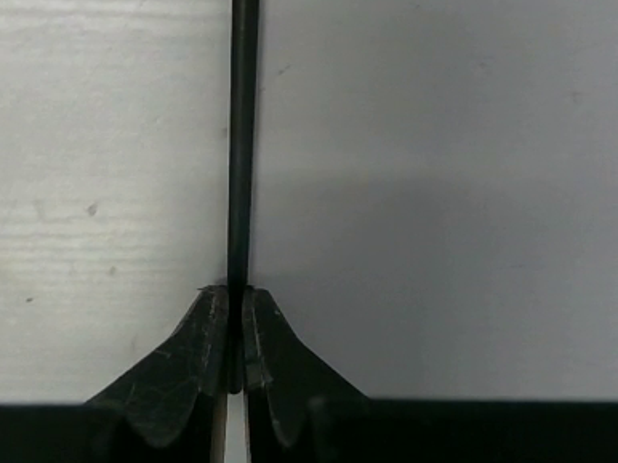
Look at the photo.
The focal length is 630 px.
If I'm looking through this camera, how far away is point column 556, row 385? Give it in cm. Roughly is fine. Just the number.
16

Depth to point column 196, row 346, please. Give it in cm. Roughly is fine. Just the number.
10

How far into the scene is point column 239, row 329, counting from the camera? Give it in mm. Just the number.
145

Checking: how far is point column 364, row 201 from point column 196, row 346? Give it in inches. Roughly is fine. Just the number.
2

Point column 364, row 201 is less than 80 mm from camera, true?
No.

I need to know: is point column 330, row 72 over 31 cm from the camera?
No.

